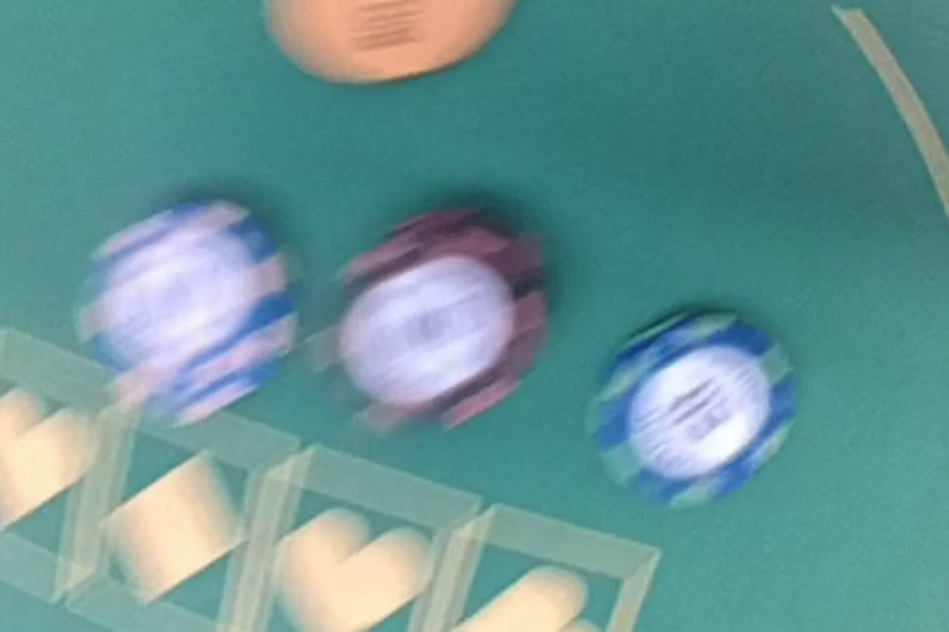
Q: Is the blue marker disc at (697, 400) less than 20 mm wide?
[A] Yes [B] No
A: B
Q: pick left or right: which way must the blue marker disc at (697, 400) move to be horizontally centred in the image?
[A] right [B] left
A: B
